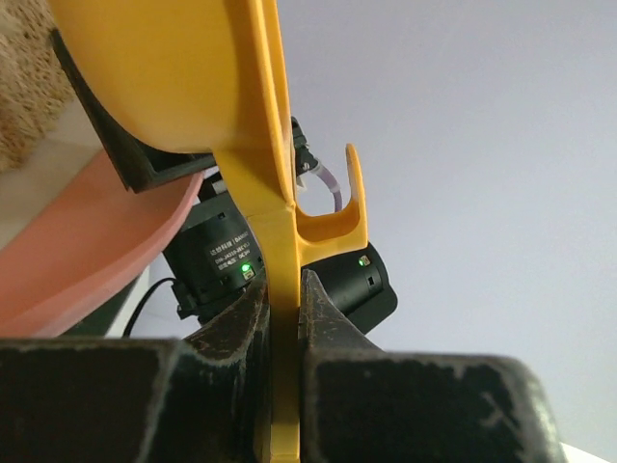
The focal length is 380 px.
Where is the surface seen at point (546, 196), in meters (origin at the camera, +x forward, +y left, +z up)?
(0.506, -0.323, 0.051)

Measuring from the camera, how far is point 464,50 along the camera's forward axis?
41.4 centimetres

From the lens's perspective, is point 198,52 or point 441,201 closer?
point 198,52

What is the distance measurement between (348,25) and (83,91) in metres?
0.335

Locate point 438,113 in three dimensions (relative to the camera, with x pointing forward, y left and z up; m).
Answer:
(0.461, -0.161, 0.148)

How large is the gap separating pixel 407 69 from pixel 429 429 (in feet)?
1.529

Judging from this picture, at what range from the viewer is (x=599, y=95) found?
16.57 inches

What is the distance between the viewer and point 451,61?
0.423 m

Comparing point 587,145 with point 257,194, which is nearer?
point 257,194

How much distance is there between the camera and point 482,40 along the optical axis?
40.5 centimetres

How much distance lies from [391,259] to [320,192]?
169mm

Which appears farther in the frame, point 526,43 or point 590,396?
point 590,396

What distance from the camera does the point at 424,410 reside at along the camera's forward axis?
31 mm

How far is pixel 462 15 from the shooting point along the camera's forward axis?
394mm

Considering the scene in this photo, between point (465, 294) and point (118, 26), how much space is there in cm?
66.8

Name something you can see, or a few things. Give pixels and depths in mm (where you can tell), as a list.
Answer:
- tan litter [24,116]
- yellow scoop [174,68]: 66 mm

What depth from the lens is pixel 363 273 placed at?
267 millimetres

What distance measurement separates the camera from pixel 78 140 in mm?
240
